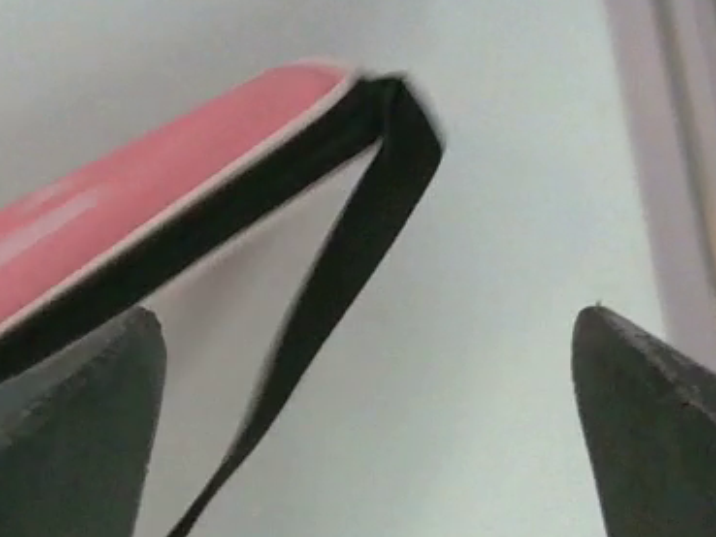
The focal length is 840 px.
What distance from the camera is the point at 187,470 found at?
299 millimetres

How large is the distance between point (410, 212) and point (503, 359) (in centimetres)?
6.4

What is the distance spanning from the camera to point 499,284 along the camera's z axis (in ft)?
1.015

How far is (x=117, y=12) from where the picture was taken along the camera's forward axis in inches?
13.03

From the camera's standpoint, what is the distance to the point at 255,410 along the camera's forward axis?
30.2 centimetres

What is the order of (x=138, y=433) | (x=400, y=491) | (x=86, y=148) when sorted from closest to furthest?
1. (x=138, y=433)
2. (x=400, y=491)
3. (x=86, y=148)

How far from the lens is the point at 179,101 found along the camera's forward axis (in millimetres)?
324

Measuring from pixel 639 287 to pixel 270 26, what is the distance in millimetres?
174

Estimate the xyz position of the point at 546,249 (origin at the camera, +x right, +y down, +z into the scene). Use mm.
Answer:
(70, -8, 311)

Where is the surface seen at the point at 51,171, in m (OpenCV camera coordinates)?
(-0.118, -0.038, 0.320)

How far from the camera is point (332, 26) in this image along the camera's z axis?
0.328 metres

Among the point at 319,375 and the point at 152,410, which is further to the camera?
the point at 319,375

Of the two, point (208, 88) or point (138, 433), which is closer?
point (138, 433)

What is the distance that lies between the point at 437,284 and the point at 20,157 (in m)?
0.167

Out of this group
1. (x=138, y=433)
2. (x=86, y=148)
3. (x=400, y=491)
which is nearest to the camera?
(x=138, y=433)

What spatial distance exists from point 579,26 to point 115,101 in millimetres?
185

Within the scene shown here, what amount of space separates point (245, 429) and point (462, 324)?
0.087m

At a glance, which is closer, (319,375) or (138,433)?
(138,433)

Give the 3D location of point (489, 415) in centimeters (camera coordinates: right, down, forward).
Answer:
(4.7, 5.2, 30.1)

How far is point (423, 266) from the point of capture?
0.310 m

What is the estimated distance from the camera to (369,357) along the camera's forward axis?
1.002ft

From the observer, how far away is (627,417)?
0.129 meters

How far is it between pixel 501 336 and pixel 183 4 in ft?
0.593
